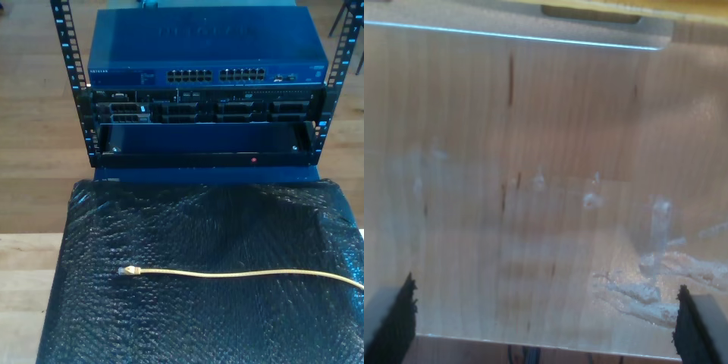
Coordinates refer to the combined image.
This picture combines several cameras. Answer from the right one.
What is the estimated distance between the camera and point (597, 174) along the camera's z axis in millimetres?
157

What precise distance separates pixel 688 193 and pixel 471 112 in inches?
3.09

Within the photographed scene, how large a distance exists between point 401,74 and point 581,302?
10.0 centimetres

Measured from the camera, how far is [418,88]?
15.2cm

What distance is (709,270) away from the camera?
0.165 meters

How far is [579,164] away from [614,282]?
45 mm

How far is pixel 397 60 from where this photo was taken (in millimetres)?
149

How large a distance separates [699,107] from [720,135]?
0.039ft

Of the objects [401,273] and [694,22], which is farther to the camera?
[401,273]

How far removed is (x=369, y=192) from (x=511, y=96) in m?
0.060

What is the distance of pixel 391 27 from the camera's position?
14.7 centimetres

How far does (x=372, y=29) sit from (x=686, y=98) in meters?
0.103

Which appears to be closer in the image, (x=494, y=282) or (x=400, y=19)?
(x=400, y=19)

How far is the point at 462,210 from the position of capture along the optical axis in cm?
16.2

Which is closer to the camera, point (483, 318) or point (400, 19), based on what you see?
point (400, 19)

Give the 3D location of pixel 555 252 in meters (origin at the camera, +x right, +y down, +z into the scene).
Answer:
(0.003, 0.025, 0.165)

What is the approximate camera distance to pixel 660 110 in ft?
0.498

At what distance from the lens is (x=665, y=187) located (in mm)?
158

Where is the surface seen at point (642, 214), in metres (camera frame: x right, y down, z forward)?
(0.034, 0.011, 0.161)

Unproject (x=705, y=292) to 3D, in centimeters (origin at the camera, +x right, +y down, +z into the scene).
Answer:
(5.7, 4.0, 16.7)

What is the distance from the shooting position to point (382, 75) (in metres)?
0.151
